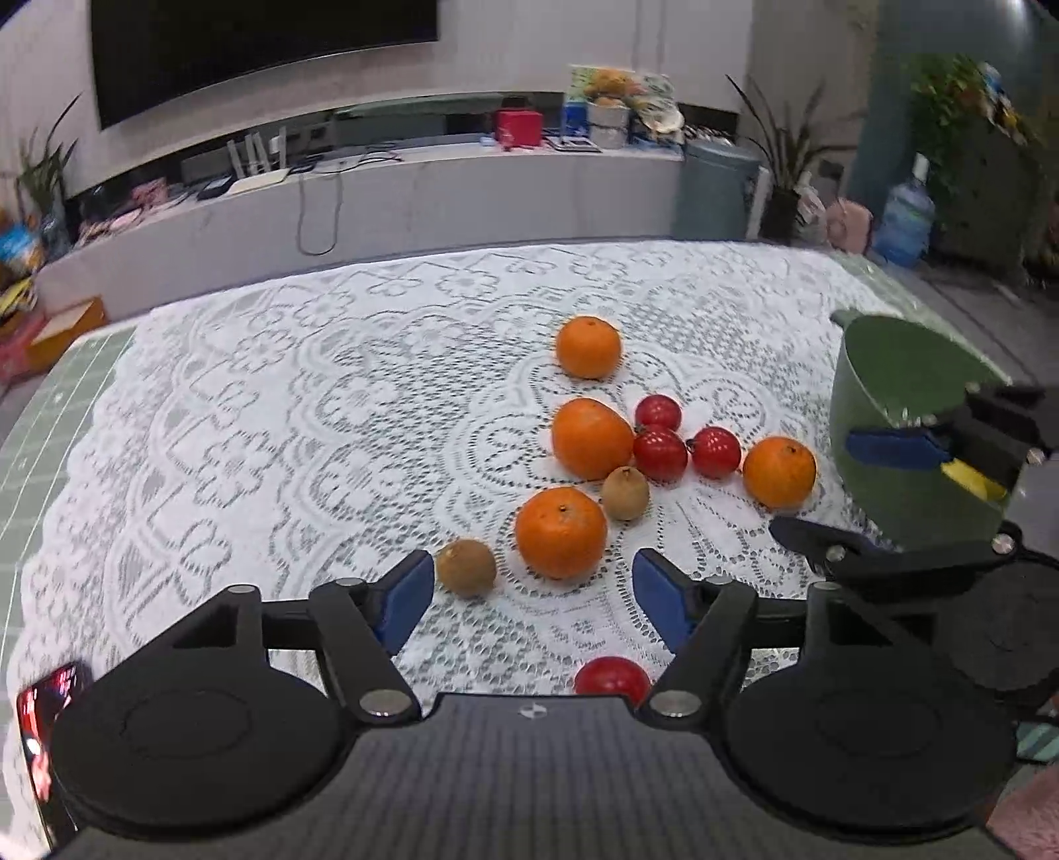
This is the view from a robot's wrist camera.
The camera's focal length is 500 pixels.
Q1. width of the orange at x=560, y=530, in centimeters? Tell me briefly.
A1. To grasp the orange at x=560, y=530, the gripper must open about 4.2 centimeters.

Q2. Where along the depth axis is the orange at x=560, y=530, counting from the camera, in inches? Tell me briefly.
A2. The camera sees the orange at x=560, y=530 at a depth of 8.5 inches.

